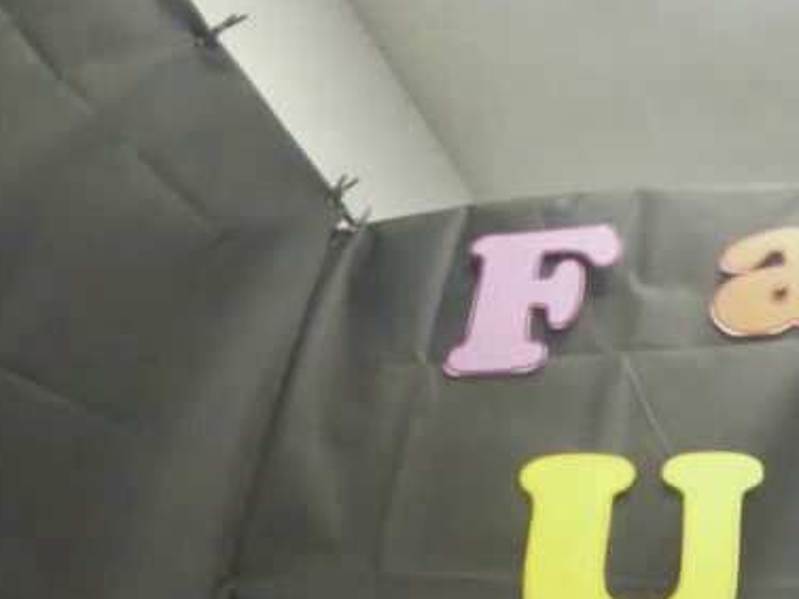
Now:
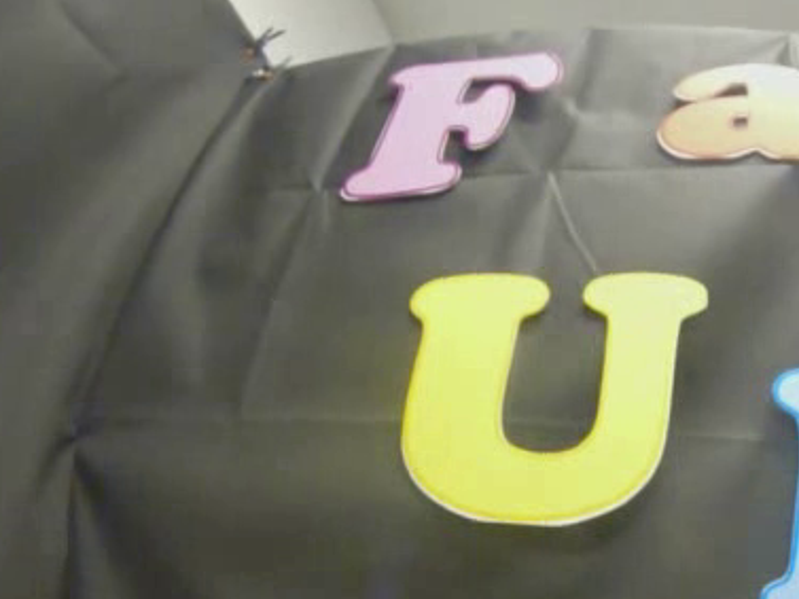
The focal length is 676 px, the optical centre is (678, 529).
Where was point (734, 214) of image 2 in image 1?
[781, 387]
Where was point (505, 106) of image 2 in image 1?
[577, 283]
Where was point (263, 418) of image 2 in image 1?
[403, 571]
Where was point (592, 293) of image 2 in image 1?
[669, 471]
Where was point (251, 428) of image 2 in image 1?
[392, 579]
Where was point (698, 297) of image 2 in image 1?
[756, 472]
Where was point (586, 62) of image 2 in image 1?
[640, 231]
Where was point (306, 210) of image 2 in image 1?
[416, 383]
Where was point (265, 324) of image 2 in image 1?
[395, 490]
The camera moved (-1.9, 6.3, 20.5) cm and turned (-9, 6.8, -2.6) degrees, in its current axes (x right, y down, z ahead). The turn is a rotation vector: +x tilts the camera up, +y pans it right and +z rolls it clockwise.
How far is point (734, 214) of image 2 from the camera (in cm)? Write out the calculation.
In image 1: (781, 387)
Lens distortion: too large to triangulate
Depth by eye ≈ 82.7 cm
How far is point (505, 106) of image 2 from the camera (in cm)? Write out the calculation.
In image 1: (577, 283)
Lens distortion: too large to triangulate
Depth by eye ≈ 89.4 cm
